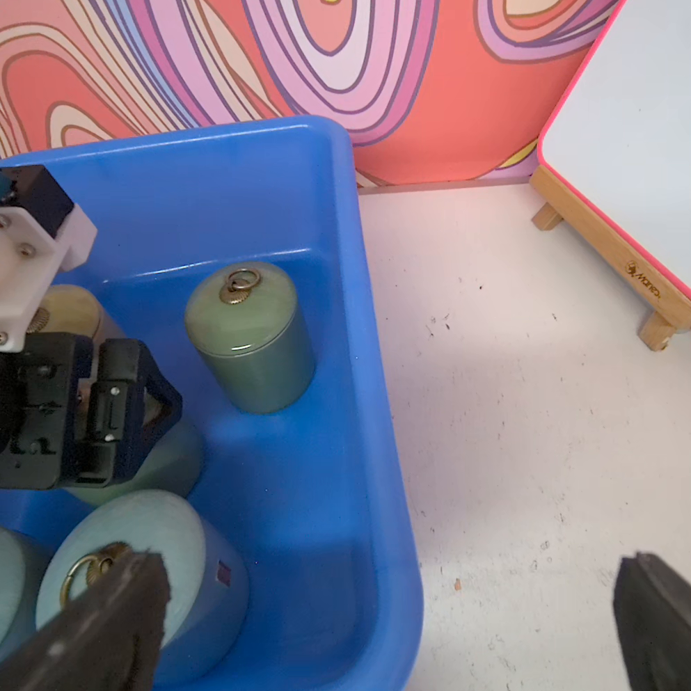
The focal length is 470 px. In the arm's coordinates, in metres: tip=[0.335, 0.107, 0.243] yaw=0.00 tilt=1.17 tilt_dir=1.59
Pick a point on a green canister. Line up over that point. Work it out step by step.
Green canister: at (243, 311)
Spot straight below the gripper: (413, 657)
Offset right in the image ≈ -0.117 m
Offset up in the image ≈ 0.187 m
Image right, in the arm's axes = (cos(yaw), sin(yaw)) = (cos(0.00), sin(0.00)) = (1.000, 0.000)
Image up, in the arm's axes = (-sin(yaw), cos(yaw)) = (0.000, 1.000)
Move = offset right · image right + offset up · image up = -0.117 · (1.000, 0.000) + 0.187 · (0.000, 1.000) = (-0.117, 0.187) m
New position = tip + move = (0.335, 0.107) + (-0.117, 0.187) = (0.218, 0.294) m
Distance to move = √((-0.117)² + 0.187²) = 0.221 m
Lined up already (within 0.02 m)? 0.221 ≥ 0.02, so no
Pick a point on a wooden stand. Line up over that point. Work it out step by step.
Wooden stand: at (674, 314)
Spot straight below the gripper: (413, 657)
Offset right in the image ≈ 0.205 m
Offset up in the image ≈ 0.215 m
Image right, in the arm's axes = (cos(yaw), sin(yaw)) = (cos(0.00), sin(0.00)) = (1.000, 0.000)
Image up, in the arm's axes = (-sin(yaw), cos(yaw)) = (0.000, 1.000)
Move = offset right · image right + offset up · image up = 0.205 · (1.000, 0.000) + 0.215 · (0.000, 1.000) = (0.205, 0.215) m
New position = tip + move = (0.335, 0.107) + (0.205, 0.215) = (0.540, 0.322) m
Distance to move = √(0.205² + 0.215²) = 0.297 m
Lined up already (within 0.02 m)? 0.297 ≥ 0.02, so no
